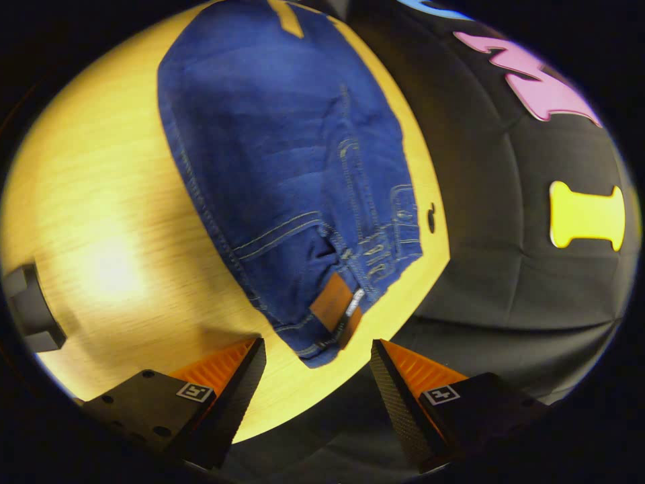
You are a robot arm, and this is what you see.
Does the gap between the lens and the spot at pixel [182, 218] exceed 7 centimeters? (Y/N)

Y

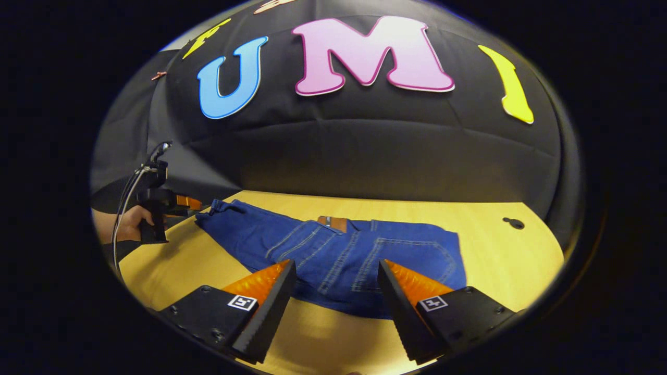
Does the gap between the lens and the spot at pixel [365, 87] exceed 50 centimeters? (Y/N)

N

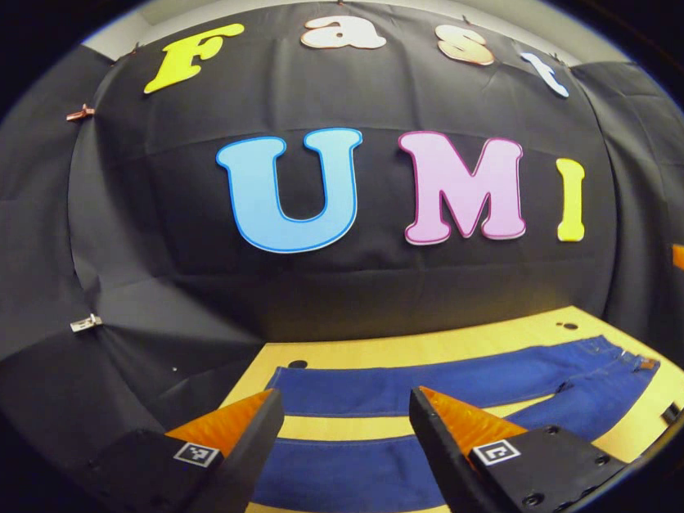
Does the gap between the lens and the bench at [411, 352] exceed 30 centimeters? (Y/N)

Y

